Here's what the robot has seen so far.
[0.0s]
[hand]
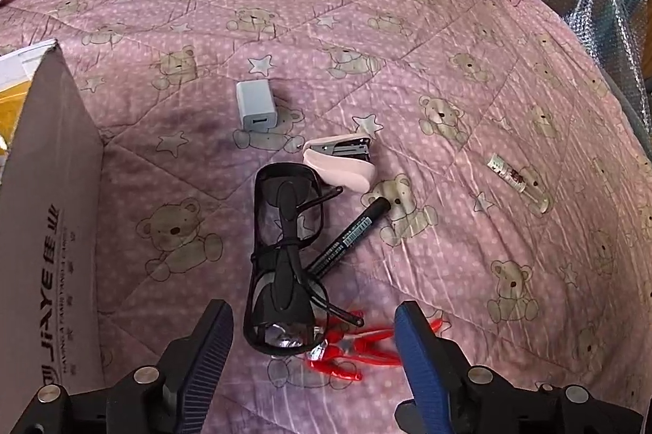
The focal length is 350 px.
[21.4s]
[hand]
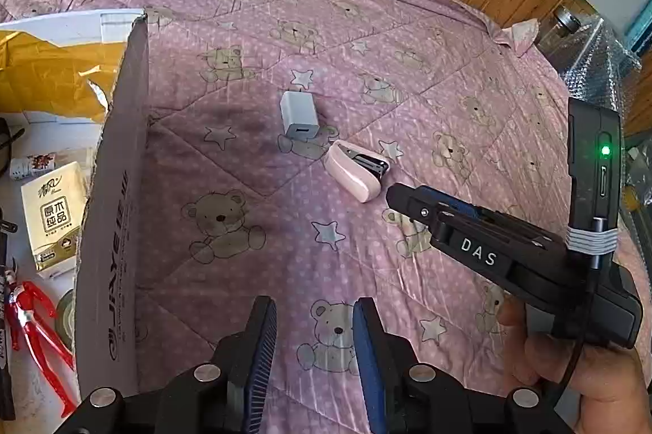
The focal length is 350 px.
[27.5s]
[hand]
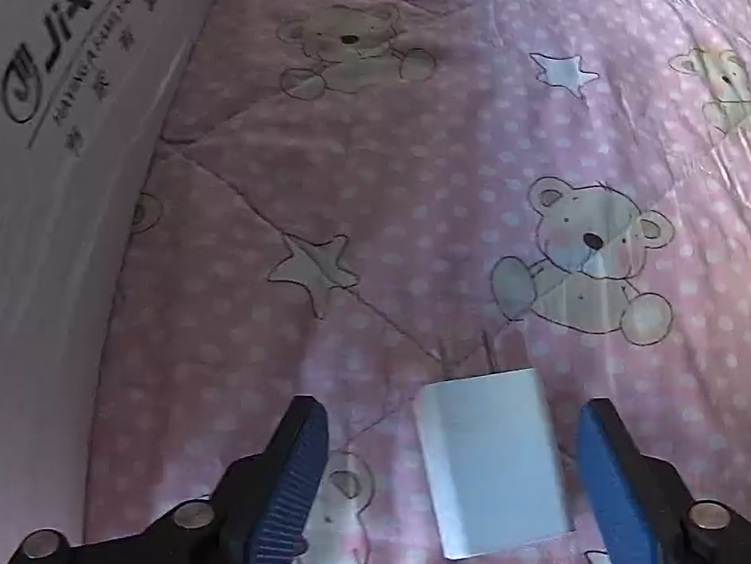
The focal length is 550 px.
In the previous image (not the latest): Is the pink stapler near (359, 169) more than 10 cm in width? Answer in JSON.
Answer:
{"estimate": false}
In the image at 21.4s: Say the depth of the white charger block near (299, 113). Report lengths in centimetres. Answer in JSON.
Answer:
{"estimate_cm": 31.8}
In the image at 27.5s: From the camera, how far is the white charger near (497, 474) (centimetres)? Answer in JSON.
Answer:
{"estimate_cm": 12.0}
